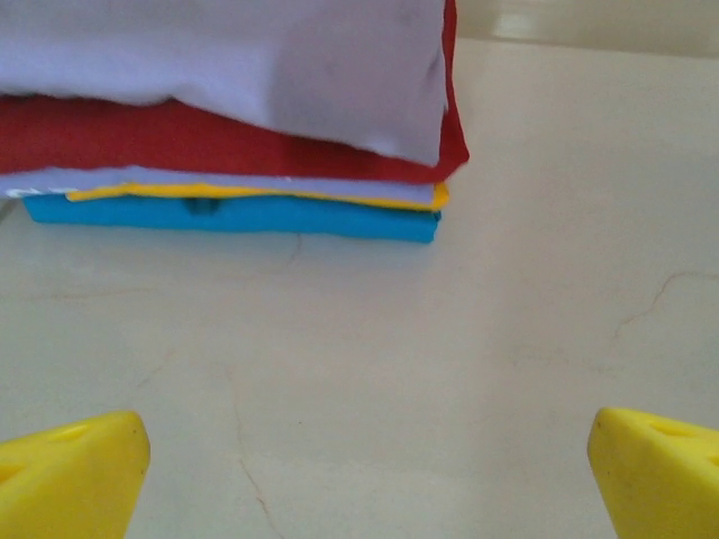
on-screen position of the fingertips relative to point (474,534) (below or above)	Above.
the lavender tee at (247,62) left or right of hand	Left.
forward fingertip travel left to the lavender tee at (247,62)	12.3 cm.
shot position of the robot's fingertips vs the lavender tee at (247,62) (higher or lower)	Lower.
